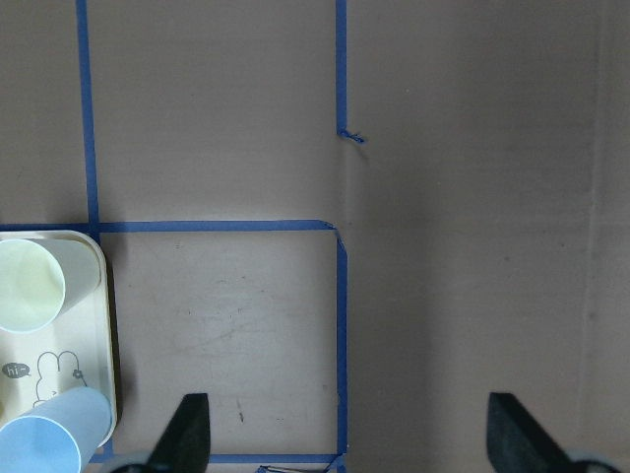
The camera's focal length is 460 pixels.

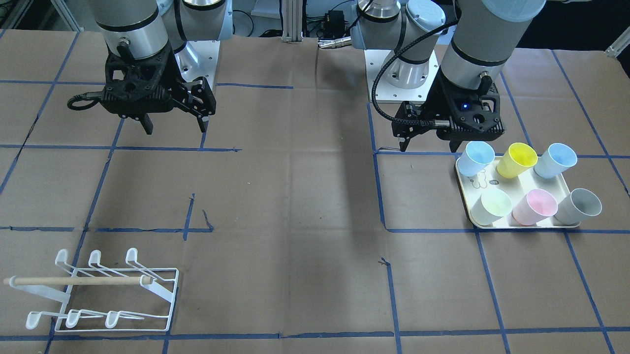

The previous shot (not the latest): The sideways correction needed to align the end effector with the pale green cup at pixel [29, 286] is 0.28 metres left.
